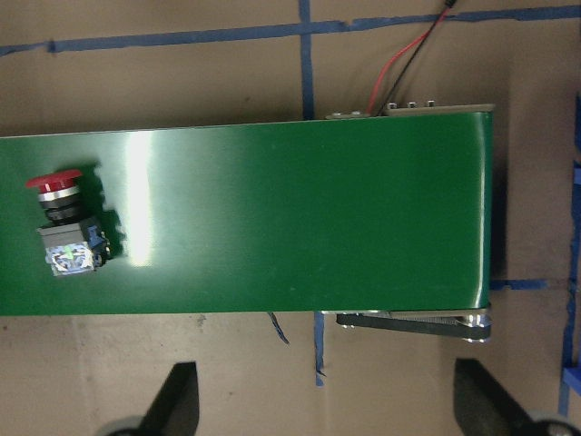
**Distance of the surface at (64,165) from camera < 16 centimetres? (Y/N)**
N

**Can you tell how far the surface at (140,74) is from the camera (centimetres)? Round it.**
about 39 centimetres

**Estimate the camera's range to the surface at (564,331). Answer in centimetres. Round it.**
about 40 centimetres

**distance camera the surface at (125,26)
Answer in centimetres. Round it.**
about 38 centimetres

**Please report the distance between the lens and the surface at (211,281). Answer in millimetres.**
about 343 millimetres

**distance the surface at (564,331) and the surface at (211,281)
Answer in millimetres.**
about 336 millimetres

